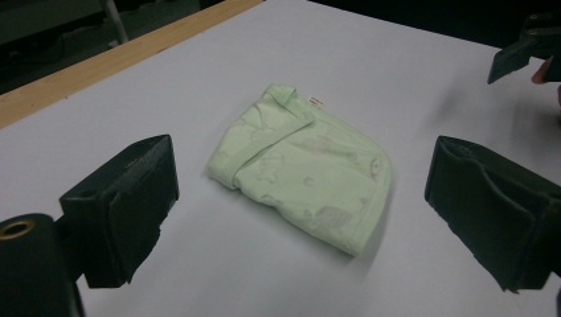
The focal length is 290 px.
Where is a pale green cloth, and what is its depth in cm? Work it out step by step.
Location: (301, 161)
Edges: (234, 122), (383, 207)
Size in pixels = sqrt((383 - 234)^2 + (207 - 122)^2) = 172 px
True size: about 13.8 cm
Distance = focal length * true size / size in pixels = 290 * 13.8 / 172 = 23.3 cm
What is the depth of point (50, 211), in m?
0.21
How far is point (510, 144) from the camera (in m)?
0.27
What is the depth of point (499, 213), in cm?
6.6
